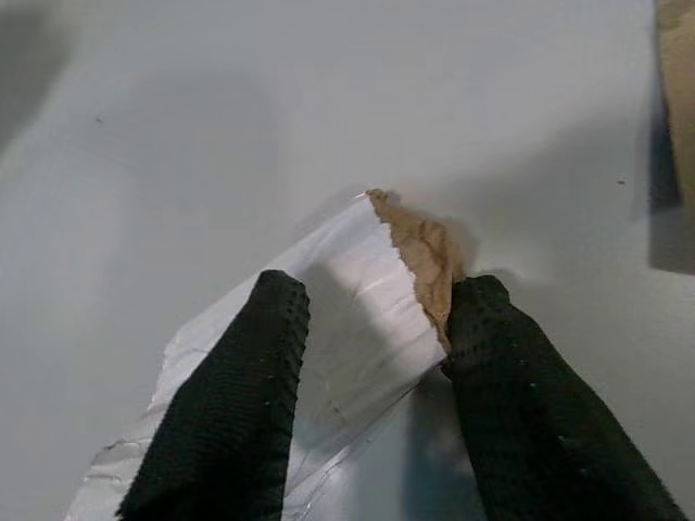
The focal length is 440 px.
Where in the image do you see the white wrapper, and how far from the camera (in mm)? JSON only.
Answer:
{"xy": [358, 314], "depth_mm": 106}

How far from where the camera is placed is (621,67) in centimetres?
11.8

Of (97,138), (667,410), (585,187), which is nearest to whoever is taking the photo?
(667,410)

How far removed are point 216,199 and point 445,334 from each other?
0.09m

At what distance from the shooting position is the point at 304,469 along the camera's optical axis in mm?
102

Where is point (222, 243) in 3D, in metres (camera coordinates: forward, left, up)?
(0.138, 0.039, 0.003)

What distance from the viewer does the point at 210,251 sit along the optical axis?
138 millimetres

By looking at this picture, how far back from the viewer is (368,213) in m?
0.12

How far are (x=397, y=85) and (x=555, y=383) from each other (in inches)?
4.19

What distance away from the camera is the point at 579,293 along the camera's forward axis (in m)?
0.10

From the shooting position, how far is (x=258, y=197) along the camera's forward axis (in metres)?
0.14

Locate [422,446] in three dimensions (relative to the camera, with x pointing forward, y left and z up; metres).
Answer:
(0.094, -0.016, -0.041)

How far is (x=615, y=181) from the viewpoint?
107 millimetres

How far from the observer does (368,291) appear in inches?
4.24

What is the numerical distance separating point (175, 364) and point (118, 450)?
0.084 ft

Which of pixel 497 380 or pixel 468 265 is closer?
pixel 497 380

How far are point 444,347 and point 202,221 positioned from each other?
9.0 centimetres
